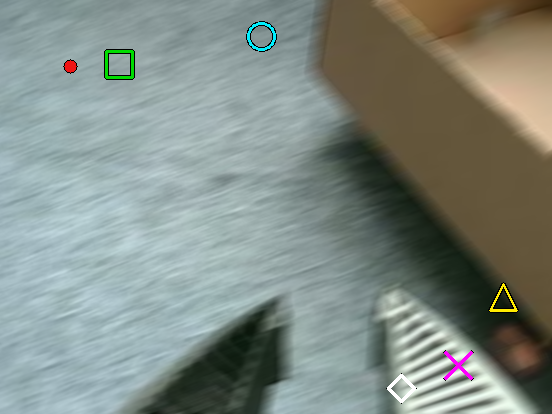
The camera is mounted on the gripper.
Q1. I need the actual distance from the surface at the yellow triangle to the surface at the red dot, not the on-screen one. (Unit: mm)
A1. 217

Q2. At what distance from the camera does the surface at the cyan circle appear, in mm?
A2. 267

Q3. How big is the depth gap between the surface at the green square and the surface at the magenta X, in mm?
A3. 170

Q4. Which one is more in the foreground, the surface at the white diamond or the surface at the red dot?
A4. surface at the white diamond

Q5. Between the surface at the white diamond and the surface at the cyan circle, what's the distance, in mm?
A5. 213

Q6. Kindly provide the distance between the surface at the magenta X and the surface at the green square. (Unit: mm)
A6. 222

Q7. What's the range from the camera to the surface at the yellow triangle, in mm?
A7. 188

